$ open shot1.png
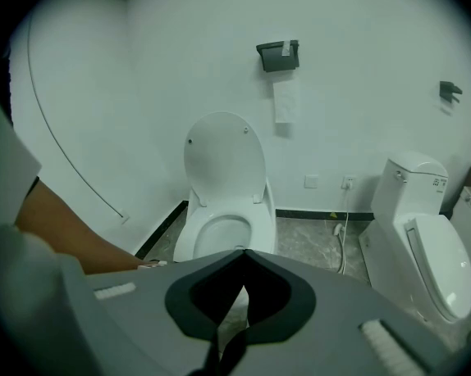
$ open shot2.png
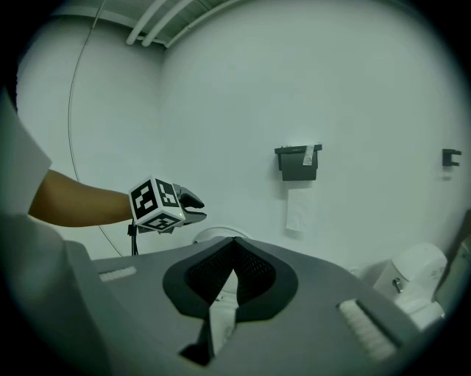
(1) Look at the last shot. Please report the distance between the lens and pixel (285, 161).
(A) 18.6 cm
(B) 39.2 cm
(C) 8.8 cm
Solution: (B) 39.2 cm
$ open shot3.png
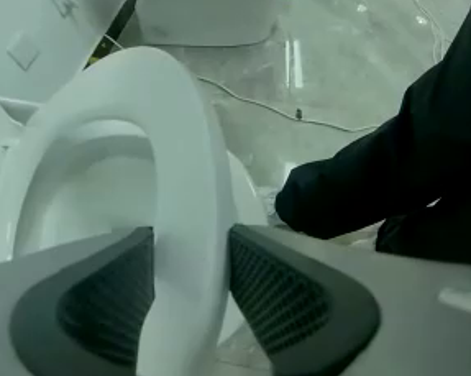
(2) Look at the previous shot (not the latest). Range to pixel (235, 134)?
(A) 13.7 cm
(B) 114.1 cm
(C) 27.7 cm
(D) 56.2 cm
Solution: (D) 56.2 cm
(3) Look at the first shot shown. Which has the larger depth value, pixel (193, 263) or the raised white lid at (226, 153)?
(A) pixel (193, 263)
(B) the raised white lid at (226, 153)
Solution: (B) the raised white lid at (226, 153)
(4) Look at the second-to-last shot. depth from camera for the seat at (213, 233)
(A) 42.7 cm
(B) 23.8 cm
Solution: (A) 42.7 cm
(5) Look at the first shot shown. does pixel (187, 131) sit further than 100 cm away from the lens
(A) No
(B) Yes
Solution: (A) No
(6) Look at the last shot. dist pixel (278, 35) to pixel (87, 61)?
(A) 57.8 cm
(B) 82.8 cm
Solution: (B) 82.8 cm
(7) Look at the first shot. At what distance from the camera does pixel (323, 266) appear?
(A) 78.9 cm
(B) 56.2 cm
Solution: (B) 56.2 cm
